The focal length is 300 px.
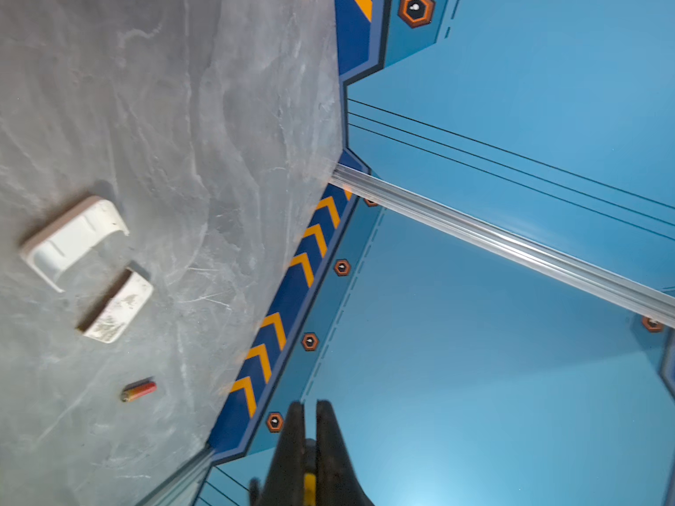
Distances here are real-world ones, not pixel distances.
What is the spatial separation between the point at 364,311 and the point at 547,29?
580mm

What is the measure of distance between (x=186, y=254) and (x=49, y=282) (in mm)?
138

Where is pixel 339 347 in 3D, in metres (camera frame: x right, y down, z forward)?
(0.001, 0.221, 0.747)

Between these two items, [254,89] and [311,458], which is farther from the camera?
[254,89]

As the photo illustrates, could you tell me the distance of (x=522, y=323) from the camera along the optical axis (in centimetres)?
74.1

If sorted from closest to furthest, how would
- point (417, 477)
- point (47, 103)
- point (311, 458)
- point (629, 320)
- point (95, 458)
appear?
point (311, 458)
point (47, 103)
point (95, 458)
point (417, 477)
point (629, 320)

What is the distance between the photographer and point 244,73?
27.7 cm

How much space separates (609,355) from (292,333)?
2.361 feet

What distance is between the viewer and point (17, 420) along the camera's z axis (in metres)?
0.190

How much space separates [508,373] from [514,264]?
24.1 centimetres

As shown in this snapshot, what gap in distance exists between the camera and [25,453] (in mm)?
206

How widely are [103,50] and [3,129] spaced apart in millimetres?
65

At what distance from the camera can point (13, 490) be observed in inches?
8.23

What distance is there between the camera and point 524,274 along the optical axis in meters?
0.765

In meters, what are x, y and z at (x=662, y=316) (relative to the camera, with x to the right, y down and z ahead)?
(0.707, 0.130, 0.722)

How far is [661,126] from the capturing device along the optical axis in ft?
1.256

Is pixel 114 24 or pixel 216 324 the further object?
pixel 216 324

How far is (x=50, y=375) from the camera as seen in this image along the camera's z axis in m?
0.202

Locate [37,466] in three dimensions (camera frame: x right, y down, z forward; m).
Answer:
(-0.245, 0.163, 0.222)

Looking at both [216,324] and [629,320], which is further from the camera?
[629,320]

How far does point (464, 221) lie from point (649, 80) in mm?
429

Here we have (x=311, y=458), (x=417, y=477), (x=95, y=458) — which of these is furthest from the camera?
(x=417, y=477)

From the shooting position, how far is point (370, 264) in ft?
2.580
